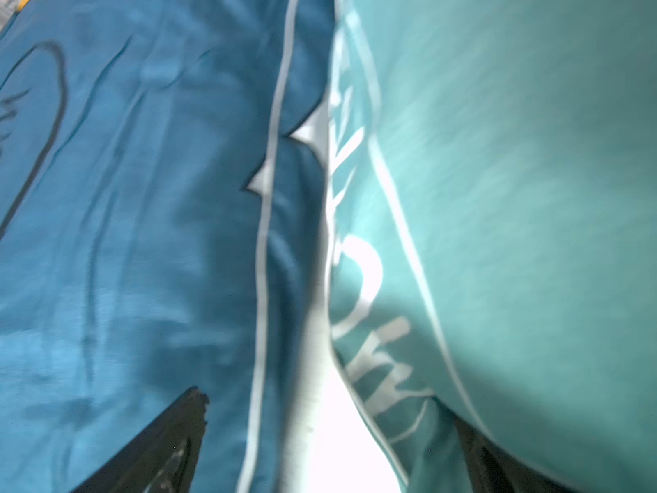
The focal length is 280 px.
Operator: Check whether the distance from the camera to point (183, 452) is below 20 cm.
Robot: yes
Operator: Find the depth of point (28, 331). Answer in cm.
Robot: 12.5 cm
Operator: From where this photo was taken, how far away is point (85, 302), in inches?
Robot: 4.9 in
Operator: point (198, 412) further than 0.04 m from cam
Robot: yes
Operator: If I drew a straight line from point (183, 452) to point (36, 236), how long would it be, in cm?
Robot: 12.7 cm
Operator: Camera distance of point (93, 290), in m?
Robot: 0.124 m
